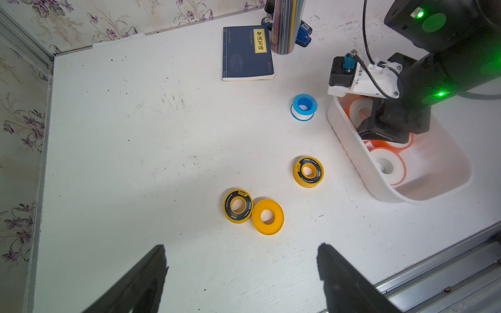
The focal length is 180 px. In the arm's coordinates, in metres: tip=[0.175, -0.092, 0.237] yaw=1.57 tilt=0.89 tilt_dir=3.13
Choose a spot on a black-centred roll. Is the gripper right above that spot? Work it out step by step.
Black-centred roll: pixel (238, 206)
Going straight down, the gripper lands at: (245, 242)
Error right in the image ≈ -0.014 m
Error up in the image ≈ 0.057 m
Image right, in the arm's axes = (cos(yaw), sin(yaw)) = (cos(1.57), sin(1.57)) = (0.001, 1.000)
Image up, in the arm's axes = (-sin(yaw), cos(yaw)) = (-1.000, 0.001)
Move = error right · image right + error up · image up = -0.014 · (0.001, 1.000) + 0.057 · (-1.000, 0.001) = (-0.057, -0.014) m
Target = tip + move = (0.175, -0.092) + (-0.057, -0.014) = (0.118, -0.106) m
Distance to move = √((-0.057)² + (-0.014)²) = 0.059 m
Lined up (within 0.02 m)? 0.059 ≥ 0.02, so no
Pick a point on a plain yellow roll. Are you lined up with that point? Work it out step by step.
Plain yellow roll: pixel (267, 217)
Going straight down, the gripper lands at: (245, 242)
Error right in the image ≈ 0.039 m
Error up in the image ≈ 0.040 m
Image right, in the arm's axes = (cos(yaw), sin(yaw)) = (cos(1.57), sin(1.57)) = (0.001, 1.000)
Image up, in the arm's axes = (-sin(yaw), cos(yaw)) = (-1.000, 0.001)
Move = error right · image right + error up · image up = 0.039 · (0.001, 1.000) + 0.040 · (-1.000, 0.001) = (-0.040, 0.039) m
Target = tip + move = (0.175, -0.092) + (-0.040, 0.039) = (0.135, -0.053) m
Distance to move = √((-0.040)² + 0.039²) = 0.056 m
Lined up (within 0.02 m)? 0.056 ≥ 0.02, so no
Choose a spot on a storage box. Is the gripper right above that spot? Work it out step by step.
Storage box: pixel (352, 151)
Going straight down, the gripper lands at: (245, 242)
Error right in the image ≈ 0.207 m
Error up in the image ≈ 0.151 m
Image right, in the arm's axes = (cos(yaw), sin(yaw)) = (cos(1.57), sin(1.57)) = (0.001, 1.000)
Image up, in the arm's axes = (-sin(yaw), cos(yaw)) = (-1.000, 0.001)
Move = error right · image right + error up · image up = 0.207 · (0.001, 1.000) + 0.151 · (-1.000, 0.001) = (-0.151, 0.207) m
Target = tip + move = (0.175, -0.092) + (-0.151, 0.207) = (0.024, 0.115) m
Distance to move = √((-0.151)² + 0.207²) = 0.256 m
Lined up (within 0.02 m)? 0.256 ≥ 0.02, so no
